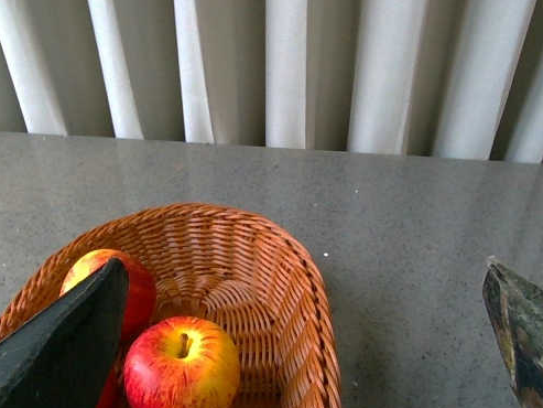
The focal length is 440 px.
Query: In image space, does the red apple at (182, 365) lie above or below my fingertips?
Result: Below
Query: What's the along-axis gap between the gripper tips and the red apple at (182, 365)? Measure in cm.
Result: Roughly 9.4 centimetres
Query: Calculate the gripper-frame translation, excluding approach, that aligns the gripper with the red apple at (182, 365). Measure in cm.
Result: Left: 5.5 centimetres and down: 15.6 centimetres
